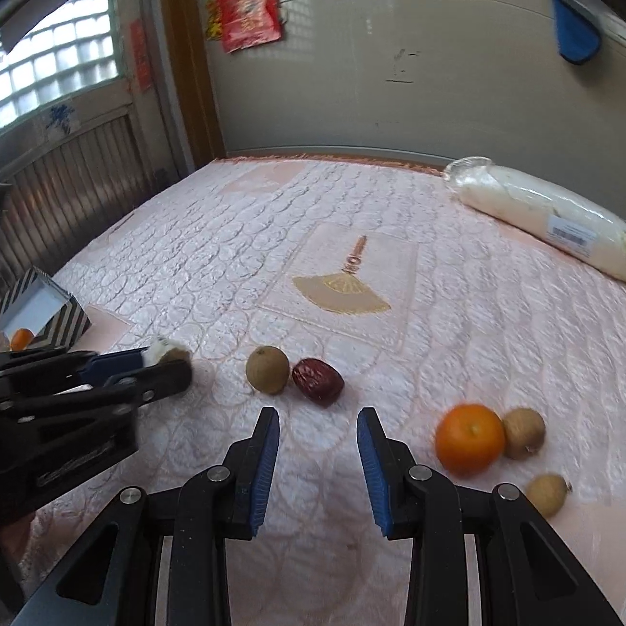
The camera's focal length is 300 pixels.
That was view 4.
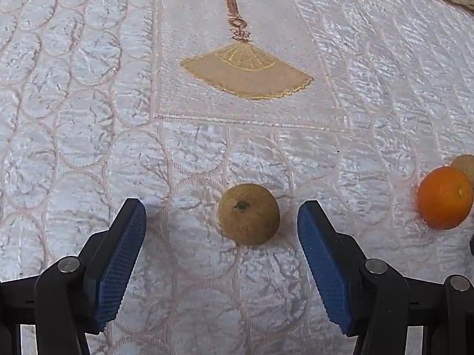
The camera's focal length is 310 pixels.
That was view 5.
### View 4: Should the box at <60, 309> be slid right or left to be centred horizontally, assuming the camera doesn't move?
right

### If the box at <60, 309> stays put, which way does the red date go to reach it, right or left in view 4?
left

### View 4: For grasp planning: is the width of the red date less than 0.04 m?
yes

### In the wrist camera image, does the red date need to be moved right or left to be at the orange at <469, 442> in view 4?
right

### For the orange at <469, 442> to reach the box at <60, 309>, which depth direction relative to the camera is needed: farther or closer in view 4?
farther

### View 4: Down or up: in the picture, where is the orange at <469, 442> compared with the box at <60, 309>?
down

